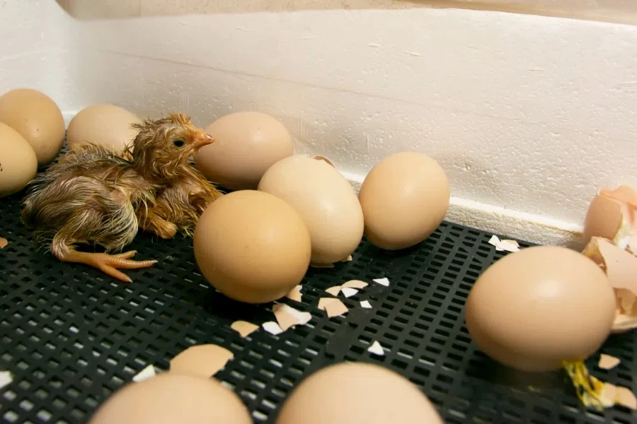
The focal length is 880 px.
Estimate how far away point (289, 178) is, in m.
0.383
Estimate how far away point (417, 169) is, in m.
0.393
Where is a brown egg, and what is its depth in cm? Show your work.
Position in the image: (540, 308)
Edges: (466, 321), (613, 297)
Size in the image = sqrt((613 - 466)^2 + (321 - 297)^2) = 149 px
Actual size: about 5.4 cm
Depth = focal length * actual size / size in the image = 880 * 5.4 / 149 = 31.9 cm
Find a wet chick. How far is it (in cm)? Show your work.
Position in the image: (121, 195)
Edges: (35, 234), (213, 141)
Size in the image = sqrt((213 - 35)^2 + (234 - 141)^2) = 201 px
Actual size: about 9.1 cm
Depth = focal length * actual size / size in the image = 880 * 9.1 / 201 = 39.8 cm
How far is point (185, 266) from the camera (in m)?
0.388
